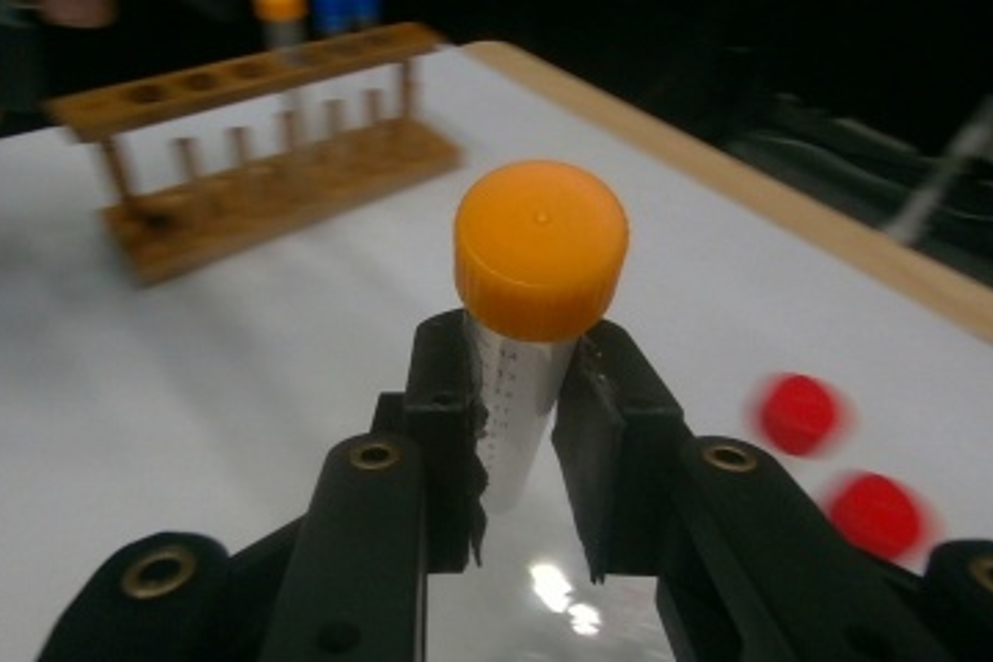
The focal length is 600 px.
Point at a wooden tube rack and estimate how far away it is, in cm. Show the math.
Location: (180, 227)
Edge pixels: (239, 58), (278, 233)
Span in the image = √((278 − 239)² + (233 − 58)²) = 179 px
Physical span ≈ 10.4 cm
Depth = focal length × physical span / span in the image = 600 × 10.4 / 179 = 34.9 cm
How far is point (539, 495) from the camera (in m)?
0.272
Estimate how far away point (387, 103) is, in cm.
51.8
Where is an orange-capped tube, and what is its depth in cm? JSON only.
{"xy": [542, 224], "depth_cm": 5.6}
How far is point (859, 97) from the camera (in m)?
1.892
